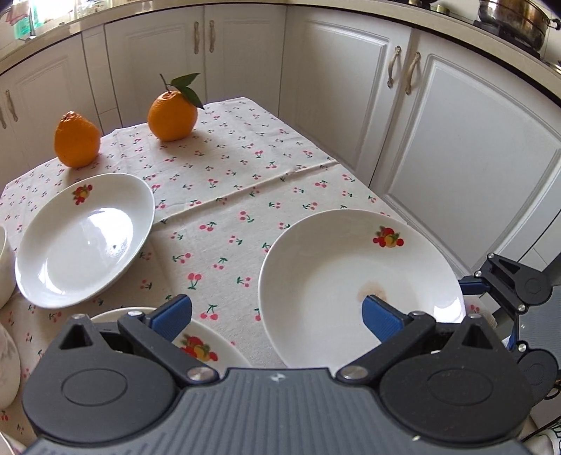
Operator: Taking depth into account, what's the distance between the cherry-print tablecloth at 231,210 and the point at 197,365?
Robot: It's about 23.0 cm.
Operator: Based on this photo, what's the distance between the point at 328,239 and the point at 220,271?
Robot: It comes to 10.4 cm.
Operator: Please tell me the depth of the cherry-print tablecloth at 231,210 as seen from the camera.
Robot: Estimated at 28.4 cm.
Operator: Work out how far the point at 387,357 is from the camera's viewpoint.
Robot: Around 6.6 cm.
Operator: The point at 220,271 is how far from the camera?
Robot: Roughly 23.3 cm.
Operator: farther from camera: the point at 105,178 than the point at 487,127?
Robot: No
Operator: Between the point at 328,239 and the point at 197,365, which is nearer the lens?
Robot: The point at 197,365, it seems.
